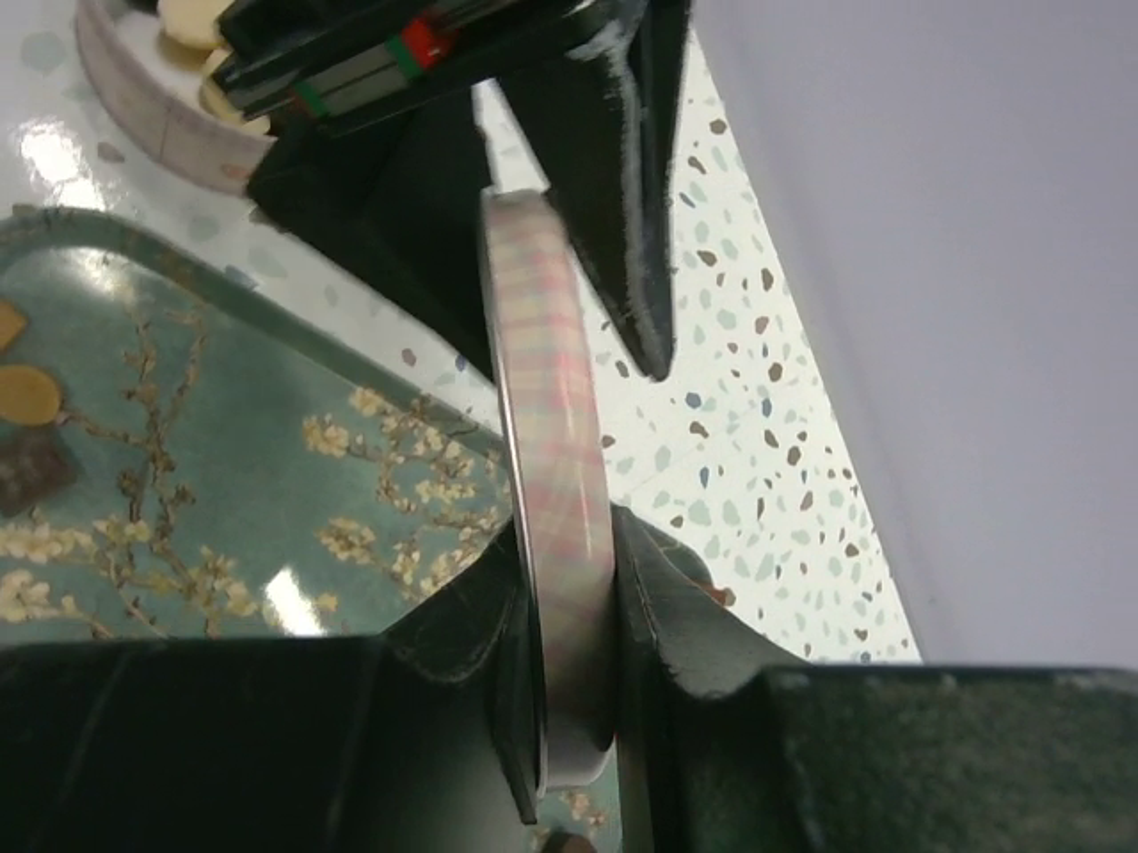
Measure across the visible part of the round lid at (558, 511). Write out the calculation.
Real size ≈ 9.5 cm
Endpoints: (522, 190), (588, 780)
Apparent size = √((588 - 522)² + (780 - 190)²) = 594 px
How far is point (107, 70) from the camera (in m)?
0.29
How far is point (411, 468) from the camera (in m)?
0.38
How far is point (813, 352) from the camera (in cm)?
60.7
